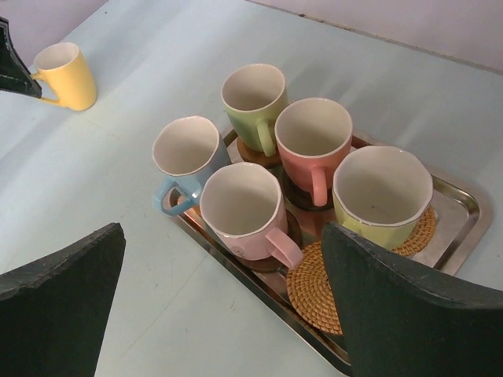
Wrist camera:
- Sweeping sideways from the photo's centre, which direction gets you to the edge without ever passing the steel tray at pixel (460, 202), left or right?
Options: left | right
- left
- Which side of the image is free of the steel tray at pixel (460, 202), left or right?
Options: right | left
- left
